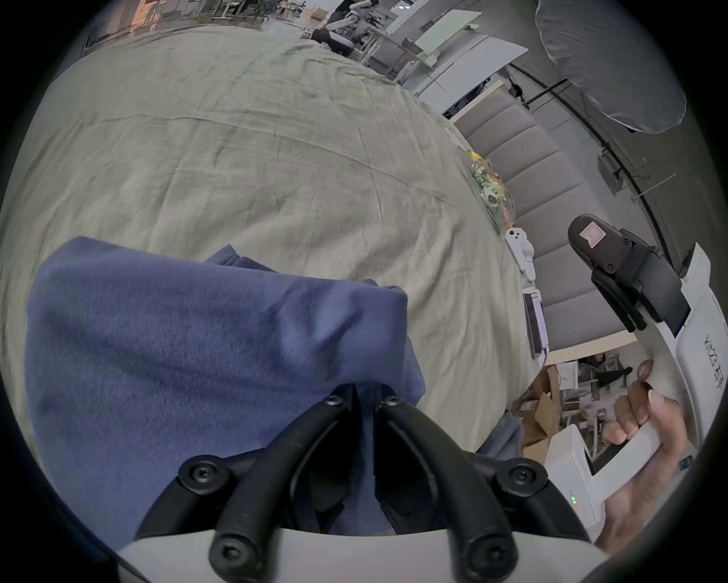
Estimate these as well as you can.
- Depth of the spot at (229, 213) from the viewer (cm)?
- Around 12.8 centimetres
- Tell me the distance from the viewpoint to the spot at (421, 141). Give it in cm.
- Around 40.5 centimetres
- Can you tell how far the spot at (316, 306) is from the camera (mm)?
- Around 121 millimetres
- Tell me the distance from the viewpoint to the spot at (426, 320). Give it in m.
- Around 0.211 metres
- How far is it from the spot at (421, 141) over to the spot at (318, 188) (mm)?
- Around 376 millimetres
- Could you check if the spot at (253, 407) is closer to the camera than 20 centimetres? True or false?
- True
